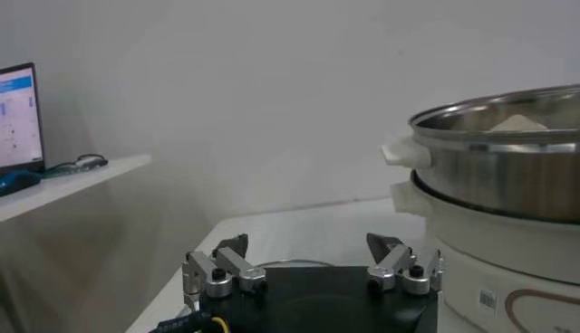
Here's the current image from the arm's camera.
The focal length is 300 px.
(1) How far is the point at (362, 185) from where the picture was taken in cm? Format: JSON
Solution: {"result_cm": 71.4}
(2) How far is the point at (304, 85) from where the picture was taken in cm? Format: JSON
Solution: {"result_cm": 67.0}
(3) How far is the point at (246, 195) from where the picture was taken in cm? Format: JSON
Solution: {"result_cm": 75.7}
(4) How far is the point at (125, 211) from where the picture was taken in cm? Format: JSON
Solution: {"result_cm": 81.3}
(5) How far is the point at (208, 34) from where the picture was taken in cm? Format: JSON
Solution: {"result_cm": 66.8}
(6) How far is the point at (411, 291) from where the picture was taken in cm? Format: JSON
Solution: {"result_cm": 14.9}
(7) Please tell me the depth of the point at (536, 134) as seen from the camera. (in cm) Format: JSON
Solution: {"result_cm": 21.8}
